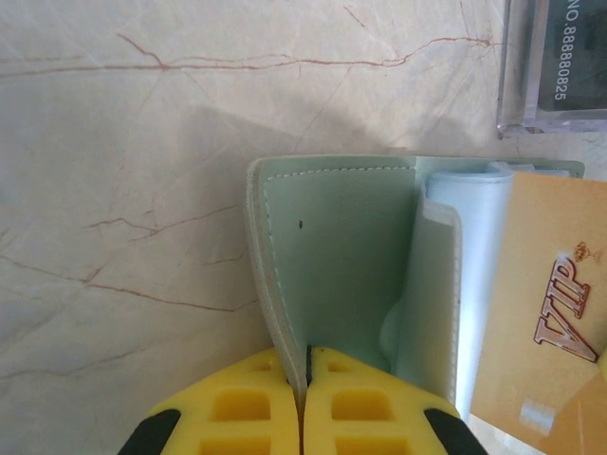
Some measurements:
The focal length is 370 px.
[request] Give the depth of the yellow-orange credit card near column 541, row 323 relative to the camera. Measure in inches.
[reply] 4.1 in
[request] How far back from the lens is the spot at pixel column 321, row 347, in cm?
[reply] 9.2 cm
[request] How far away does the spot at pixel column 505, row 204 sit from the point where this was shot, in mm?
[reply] 98 mm
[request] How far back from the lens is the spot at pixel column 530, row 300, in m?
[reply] 0.105 m
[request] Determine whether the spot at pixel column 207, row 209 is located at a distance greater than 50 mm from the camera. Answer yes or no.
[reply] yes
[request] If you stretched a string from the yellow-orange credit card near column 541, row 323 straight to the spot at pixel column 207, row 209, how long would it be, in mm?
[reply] 97 mm
